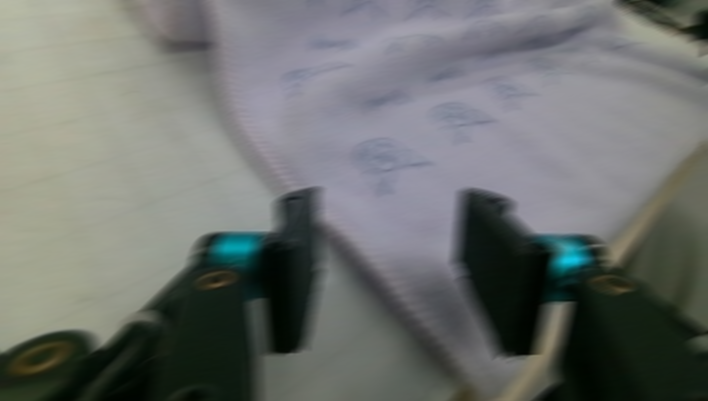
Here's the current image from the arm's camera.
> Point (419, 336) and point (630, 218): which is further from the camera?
point (630, 218)
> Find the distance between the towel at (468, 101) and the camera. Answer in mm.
190 millimetres
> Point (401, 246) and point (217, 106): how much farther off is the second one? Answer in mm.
31 millimetres
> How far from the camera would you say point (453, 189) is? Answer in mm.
145 millimetres
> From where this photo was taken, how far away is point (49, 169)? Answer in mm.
115 millimetres
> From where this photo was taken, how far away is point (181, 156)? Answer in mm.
131 millimetres
